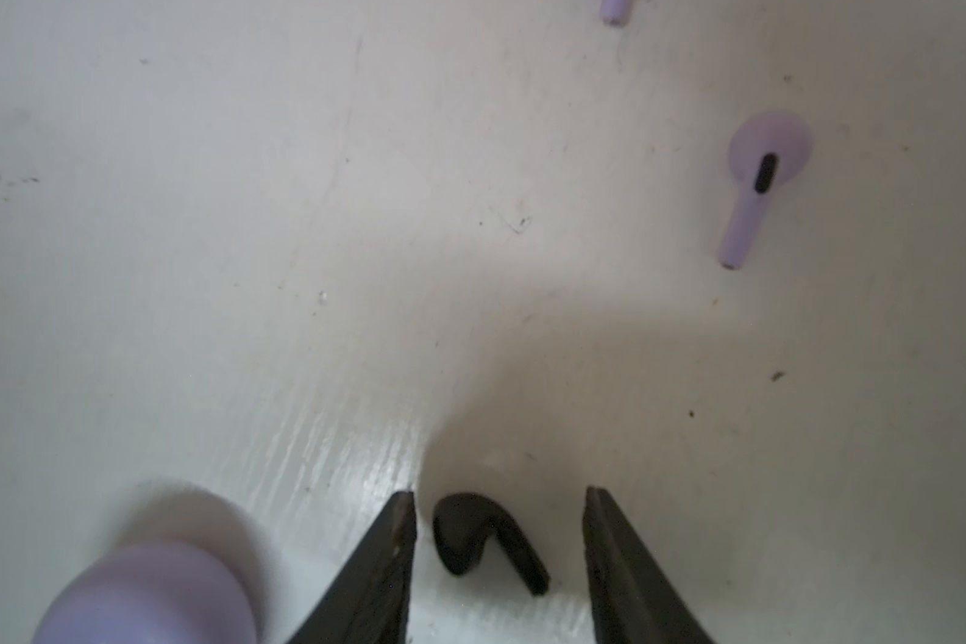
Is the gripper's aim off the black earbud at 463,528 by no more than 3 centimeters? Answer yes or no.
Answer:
yes
